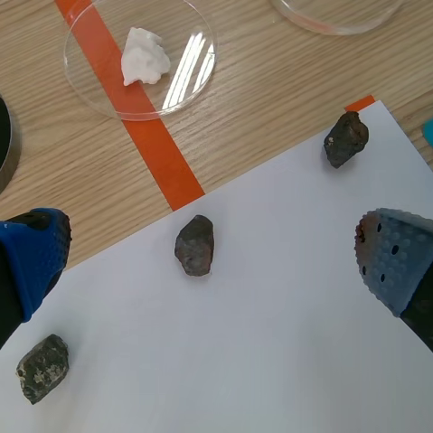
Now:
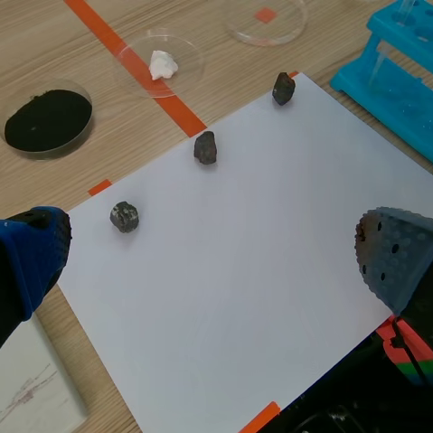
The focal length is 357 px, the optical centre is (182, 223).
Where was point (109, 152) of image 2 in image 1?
hidden
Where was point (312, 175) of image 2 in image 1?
[364, 314]
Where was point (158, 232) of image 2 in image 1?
[98, 393]
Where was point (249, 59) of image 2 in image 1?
[297, 59]
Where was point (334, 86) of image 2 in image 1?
[430, 138]
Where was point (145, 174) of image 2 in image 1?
[90, 276]
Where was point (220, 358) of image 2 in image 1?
out of view
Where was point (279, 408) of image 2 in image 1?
out of view
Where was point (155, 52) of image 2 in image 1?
[133, 33]
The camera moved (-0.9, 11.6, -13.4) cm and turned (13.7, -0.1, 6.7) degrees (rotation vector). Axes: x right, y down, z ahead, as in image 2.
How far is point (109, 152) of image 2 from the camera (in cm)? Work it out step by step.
In image 1: hidden, so can't triangulate
Estimated depth ≈ 31.7 cm
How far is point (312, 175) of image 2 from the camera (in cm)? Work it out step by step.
In image 1: (364, 314)
Lens distortion: small
With the camera's turn undone = (364, 314) rotated by (-13.7, 0.1, -6.7) degrees = (397, 388)
Parallax in y = 388 − 175 = 213 px
Pixels from centre = 388 − 223 = 165 px
Depth = (focal length × move down − pixels from centre × move ahead) / parallax = (357 × 11.6 − 165 × (-13.4)) / 213 = (4141.2 − (-2211)) / 213 = 6352.2 / 213 = 29.8 cm
